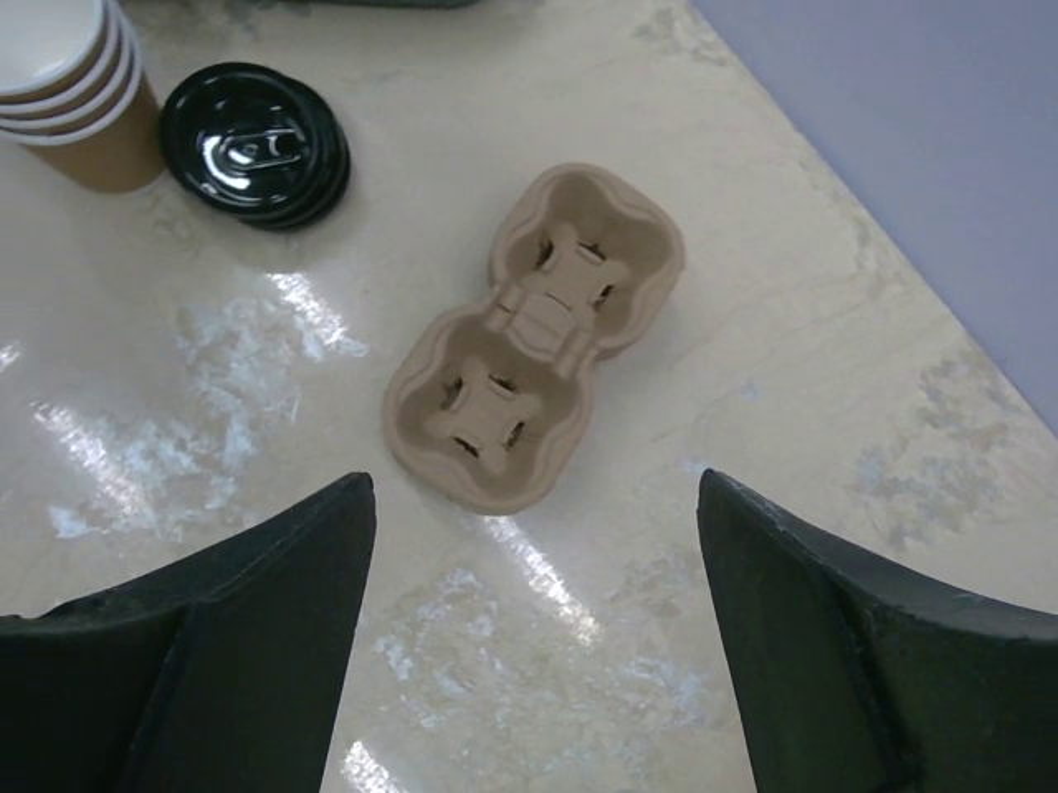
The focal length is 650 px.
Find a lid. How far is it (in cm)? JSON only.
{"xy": [252, 139], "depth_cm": 38.2}
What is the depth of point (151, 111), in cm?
35.2
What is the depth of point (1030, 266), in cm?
44.3
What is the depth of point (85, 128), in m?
0.32
